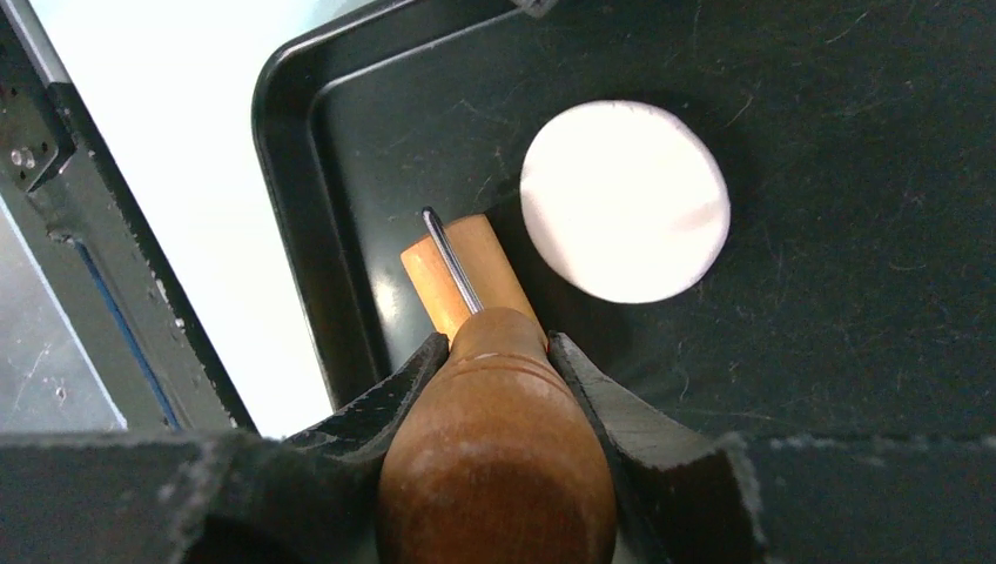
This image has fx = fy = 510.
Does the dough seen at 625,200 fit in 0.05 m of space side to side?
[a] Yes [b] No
b
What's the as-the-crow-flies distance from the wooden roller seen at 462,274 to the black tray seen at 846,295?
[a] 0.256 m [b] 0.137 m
b
